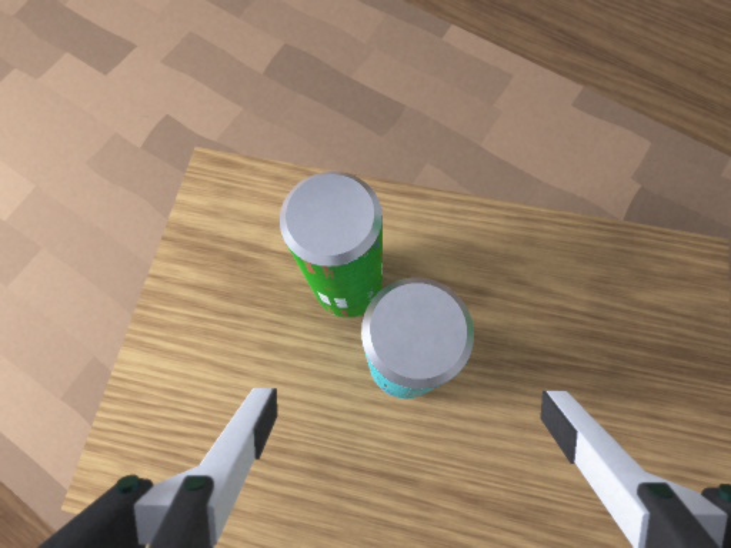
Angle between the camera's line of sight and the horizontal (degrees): 73
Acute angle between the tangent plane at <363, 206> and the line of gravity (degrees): 90
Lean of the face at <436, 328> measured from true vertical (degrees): 90
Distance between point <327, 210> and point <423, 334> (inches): 3.1
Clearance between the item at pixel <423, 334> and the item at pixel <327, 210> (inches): 0.8
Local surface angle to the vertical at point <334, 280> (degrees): 0
